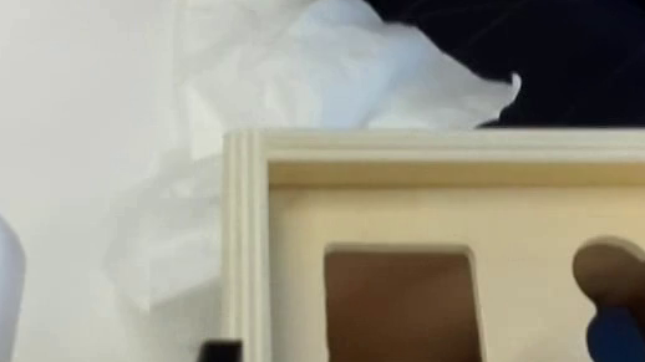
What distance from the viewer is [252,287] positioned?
0.632ft

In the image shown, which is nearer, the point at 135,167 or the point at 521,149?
the point at 521,149

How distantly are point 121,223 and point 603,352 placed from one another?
209 millimetres

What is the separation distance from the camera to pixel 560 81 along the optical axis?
4.703 ft

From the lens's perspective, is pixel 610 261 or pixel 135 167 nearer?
pixel 610 261

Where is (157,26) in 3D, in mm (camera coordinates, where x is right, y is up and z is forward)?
(-74, 68, 416)

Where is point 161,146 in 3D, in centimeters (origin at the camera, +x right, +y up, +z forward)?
(-6.7, 1.4, 38.1)

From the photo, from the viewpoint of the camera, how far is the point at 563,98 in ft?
4.639

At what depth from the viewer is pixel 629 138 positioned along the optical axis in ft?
0.720

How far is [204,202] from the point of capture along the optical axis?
0.327m

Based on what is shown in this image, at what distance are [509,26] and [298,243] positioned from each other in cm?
134.3

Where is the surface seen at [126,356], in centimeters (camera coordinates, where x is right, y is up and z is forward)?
(-7.2, -6.4, 32.9)

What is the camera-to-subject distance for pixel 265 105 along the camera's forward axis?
0.361m

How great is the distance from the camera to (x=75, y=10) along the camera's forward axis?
0.418 m

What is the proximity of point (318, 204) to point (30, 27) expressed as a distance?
0.244 meters

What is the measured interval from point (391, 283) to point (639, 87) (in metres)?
1.316

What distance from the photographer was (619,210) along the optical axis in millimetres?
218

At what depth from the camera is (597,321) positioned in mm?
220

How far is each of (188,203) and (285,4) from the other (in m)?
0.127

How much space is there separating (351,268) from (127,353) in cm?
14.4

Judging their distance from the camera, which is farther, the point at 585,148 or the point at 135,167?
the point at 135,167
